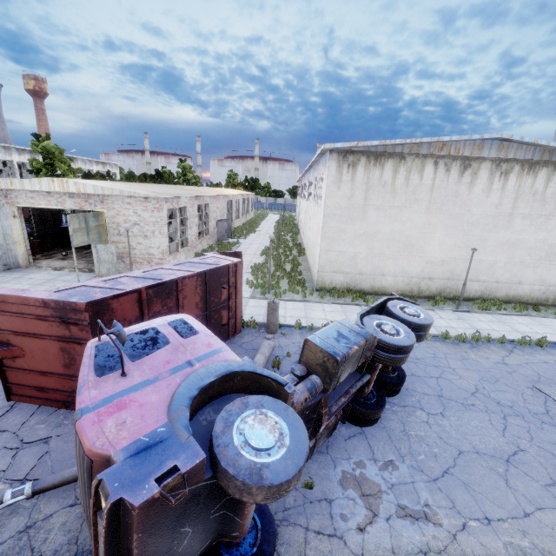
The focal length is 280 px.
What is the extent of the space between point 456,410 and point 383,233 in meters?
10.1

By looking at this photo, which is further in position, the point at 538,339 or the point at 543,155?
the point at 543,155

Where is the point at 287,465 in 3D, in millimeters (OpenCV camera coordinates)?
(119, 2222, 3299)

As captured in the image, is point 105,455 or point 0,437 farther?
point 0,437

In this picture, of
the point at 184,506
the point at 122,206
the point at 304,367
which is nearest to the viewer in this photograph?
the point at 184,506

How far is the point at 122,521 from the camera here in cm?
279

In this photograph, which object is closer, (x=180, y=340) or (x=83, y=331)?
(x=180, y=340)

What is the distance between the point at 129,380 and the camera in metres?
3.87

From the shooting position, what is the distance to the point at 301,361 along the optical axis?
5.62 metres

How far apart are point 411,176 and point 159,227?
14903 millimetres

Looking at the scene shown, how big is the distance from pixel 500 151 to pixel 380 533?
1744 cm

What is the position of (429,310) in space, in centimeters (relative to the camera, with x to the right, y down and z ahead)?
(823, 177, 1509)

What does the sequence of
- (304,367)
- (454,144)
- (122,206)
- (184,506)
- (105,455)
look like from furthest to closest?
1. (122,206)
2. (454,144)
3. (304,367)
4. (184,506)
5. (105,455)

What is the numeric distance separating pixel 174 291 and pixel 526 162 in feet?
60.1

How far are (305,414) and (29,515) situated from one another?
17.1 feet

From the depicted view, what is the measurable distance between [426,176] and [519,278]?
8321 mm

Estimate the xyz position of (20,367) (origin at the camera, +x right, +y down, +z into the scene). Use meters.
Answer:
(-6.46, 2.23, 6.98)

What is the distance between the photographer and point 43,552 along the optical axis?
4461mm

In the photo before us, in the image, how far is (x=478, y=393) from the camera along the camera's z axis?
8.73 metres

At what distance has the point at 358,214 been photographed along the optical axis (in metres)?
15.5

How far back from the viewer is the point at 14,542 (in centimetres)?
455

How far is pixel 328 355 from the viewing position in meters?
5.12

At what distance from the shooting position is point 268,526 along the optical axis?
4.70 meters
